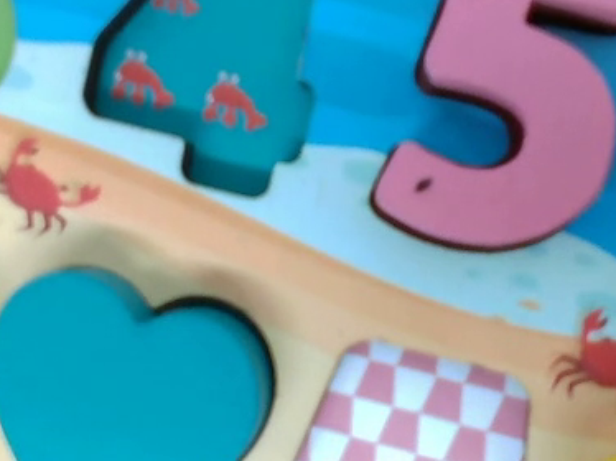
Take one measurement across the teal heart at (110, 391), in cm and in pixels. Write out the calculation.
Real span ≈ 2.3 cm
Opposite edges: (8, 437), (254, 327)
Apparent span = sqrt((254 - 8)^2 + (437 - 327)^2) = 269 px
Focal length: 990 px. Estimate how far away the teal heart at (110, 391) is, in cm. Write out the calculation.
Depth = focal length * real span / apparent span = 990 * 2.3 / 269 = 8.5 cm
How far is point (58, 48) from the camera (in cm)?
8.8
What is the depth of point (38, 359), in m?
0.086
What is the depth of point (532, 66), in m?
0.081
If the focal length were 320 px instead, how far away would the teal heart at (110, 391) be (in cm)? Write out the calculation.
Depth = focal length * real span / apparent span = 320 * 2.3 / 269 = 2.7 cm
